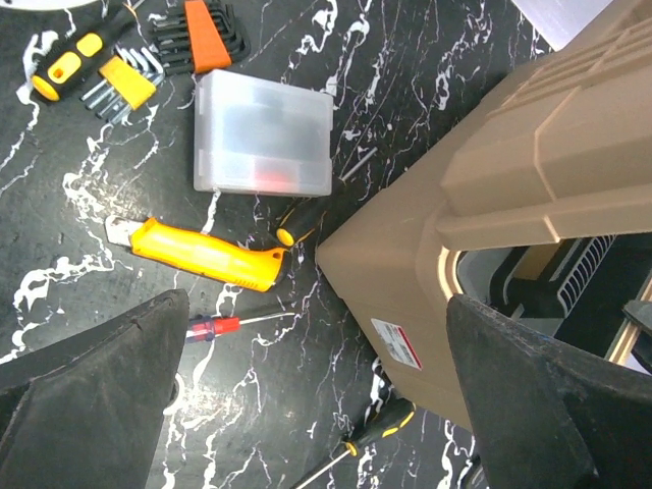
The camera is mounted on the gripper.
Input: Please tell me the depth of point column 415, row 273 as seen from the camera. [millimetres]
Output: I'd estimate 275 mm.
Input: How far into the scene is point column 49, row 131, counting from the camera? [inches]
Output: It's 11.3 in away.
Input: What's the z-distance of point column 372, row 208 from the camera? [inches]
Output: Roughly 15.5 in.
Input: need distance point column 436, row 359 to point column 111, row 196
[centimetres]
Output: Roughly 26.9 cm in a straight line.
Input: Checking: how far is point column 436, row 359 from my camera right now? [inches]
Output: 13.4 in.
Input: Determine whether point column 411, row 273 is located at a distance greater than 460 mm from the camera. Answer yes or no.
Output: No
